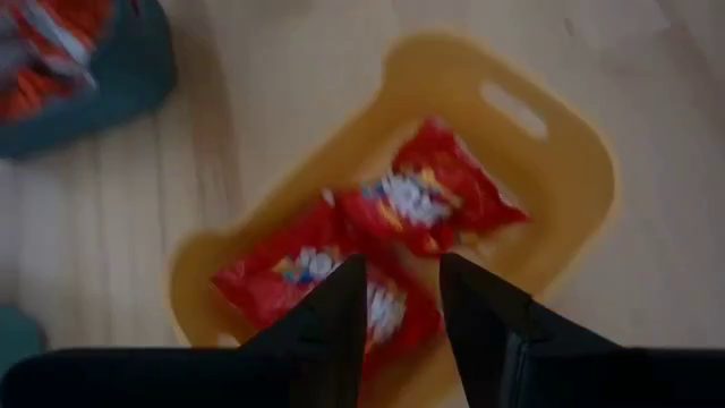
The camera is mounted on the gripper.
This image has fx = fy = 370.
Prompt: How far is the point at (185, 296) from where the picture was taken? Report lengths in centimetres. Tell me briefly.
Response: Roughly 14.0 cm.

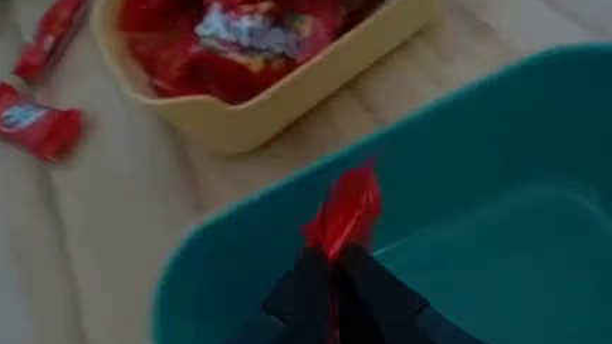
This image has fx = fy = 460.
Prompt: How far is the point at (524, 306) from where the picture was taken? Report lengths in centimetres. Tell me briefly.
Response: Roughly 15.6 cm.

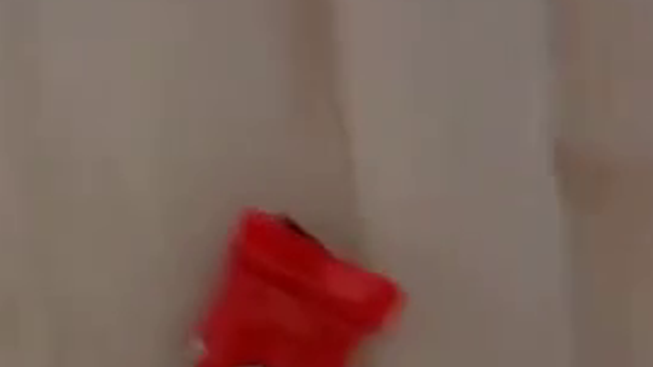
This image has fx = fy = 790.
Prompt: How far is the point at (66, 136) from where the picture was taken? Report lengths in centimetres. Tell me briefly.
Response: Roughly 16.6 cm.

